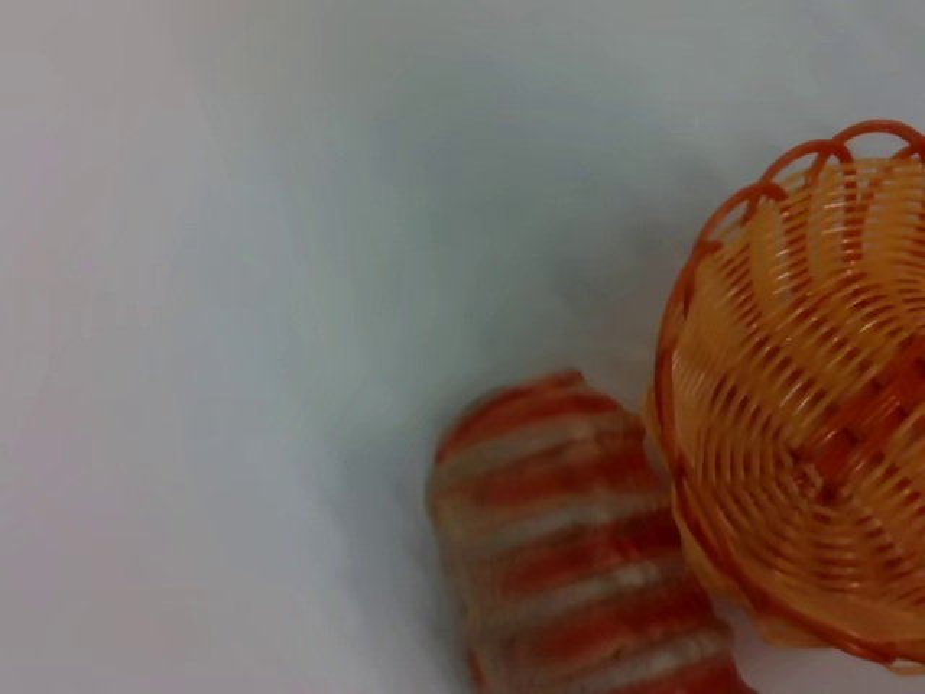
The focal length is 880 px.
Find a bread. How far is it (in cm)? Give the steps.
Position in the image: (580, 563)
Edges: (459, 607), (673, 524)
Size in pixels = sqrt((673 - 459)**2 + (607 - 524)**2) = 230 px
Actual size ~ 5.3 cm
Distance = focal length * actual size / size in pixels = 880 * 5.3 / 230 = 20.3 cm
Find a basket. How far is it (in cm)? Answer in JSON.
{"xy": [808, 434], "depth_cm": 23.2}
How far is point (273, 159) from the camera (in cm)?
26.0
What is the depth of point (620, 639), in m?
0.190
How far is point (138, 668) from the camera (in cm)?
20.2
